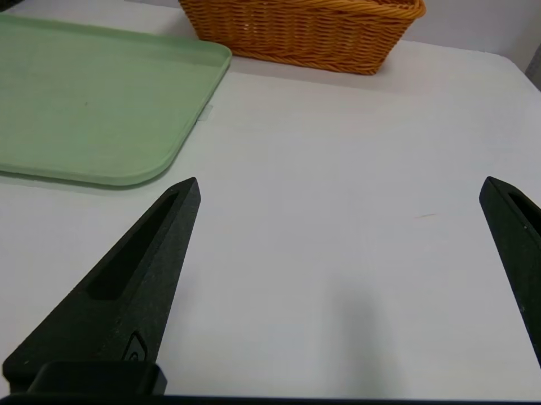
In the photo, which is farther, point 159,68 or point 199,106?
point 159,68

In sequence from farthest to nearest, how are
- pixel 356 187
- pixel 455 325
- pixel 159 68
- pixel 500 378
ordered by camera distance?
pixel 159 68 > pixel 356 187 > pixel 455 325 > pixel 500 378

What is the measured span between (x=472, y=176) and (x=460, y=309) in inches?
5.54

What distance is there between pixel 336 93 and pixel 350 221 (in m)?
0.193

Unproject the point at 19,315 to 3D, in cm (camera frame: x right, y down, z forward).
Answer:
(-12.7, 5.8, 19.8)

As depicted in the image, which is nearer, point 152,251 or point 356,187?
point 152,251

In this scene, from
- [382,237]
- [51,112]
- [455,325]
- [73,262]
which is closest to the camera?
[455,325]

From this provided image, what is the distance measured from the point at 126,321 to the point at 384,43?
41.3 cm

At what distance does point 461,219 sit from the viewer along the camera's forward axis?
260 millimetres

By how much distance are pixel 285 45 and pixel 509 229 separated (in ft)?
1.278

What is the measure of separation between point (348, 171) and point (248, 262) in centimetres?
12.1

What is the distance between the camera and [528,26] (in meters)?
0.510

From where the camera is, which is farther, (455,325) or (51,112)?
(51,112)

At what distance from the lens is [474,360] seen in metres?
0.183

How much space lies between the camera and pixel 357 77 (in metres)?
0.425

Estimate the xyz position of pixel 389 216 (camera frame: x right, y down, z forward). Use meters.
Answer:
(0.087, 0.010, 0.258)

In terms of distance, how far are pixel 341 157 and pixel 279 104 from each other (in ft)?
0.319

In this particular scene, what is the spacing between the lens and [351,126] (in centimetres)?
34.4

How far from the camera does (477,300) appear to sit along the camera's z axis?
21.0 cm

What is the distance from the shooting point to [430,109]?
15.01 inches

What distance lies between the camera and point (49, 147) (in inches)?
11.63

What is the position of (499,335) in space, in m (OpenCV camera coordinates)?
(0.130, 0.076, 0.193)

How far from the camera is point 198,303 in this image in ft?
0.673
